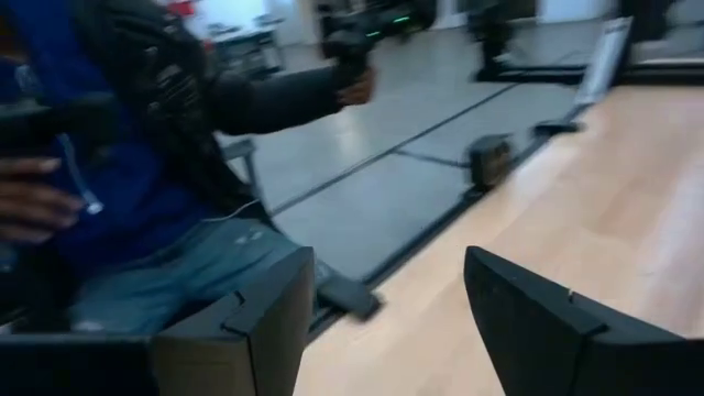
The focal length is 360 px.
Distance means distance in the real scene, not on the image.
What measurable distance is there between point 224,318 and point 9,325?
1.224 feet

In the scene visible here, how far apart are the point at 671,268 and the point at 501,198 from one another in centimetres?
15.1

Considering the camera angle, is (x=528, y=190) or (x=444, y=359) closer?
(x=444, y=359)

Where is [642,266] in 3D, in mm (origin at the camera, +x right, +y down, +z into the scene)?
(216, 50, 263)

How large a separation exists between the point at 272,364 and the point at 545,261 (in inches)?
10.90

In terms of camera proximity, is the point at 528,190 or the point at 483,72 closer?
the point at 528,190

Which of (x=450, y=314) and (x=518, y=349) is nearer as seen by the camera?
(x=518, y=349)

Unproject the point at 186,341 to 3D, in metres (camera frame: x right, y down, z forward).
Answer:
(-0.019, 0.017, 0.041)

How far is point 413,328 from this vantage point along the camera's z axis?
0.25 metres

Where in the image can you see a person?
[131, 165]

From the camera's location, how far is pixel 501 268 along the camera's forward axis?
0.09 metres

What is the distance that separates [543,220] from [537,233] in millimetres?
24

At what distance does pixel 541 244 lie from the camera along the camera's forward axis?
0.998 ft

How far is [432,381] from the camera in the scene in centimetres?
21.4

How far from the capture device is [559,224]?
0.32 metres

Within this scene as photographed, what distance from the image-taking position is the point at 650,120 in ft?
1.58

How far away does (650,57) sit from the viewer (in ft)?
2.06

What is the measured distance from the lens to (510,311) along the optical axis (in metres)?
0.08
